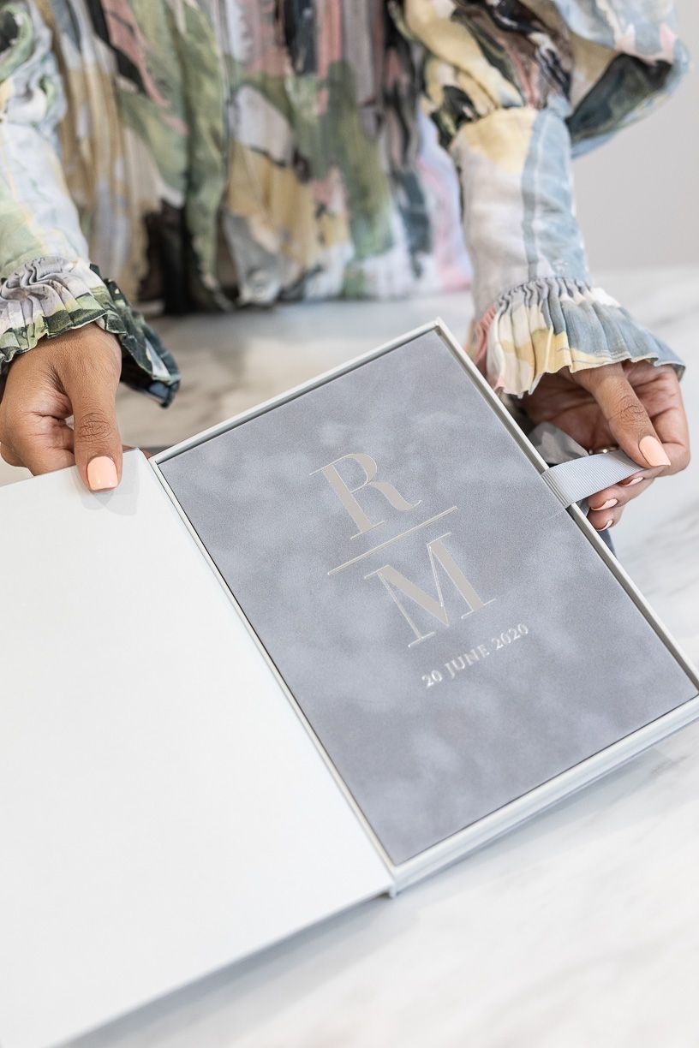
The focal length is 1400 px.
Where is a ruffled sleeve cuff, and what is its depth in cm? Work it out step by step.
Location: (558, 335)
Opposite edges: (474, 336), (669, 347)
Apparent span = sqrt((669 - 474)^2 + (347 - 336)^2) = 195 px
Actual span ≈ 11.5 cm
Distance = focal length * actual span / apparent span = 1400 * 11.5 / 195 = 82.6 cm
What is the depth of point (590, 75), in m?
0.898
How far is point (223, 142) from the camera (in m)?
0.949
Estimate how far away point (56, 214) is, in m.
0.864
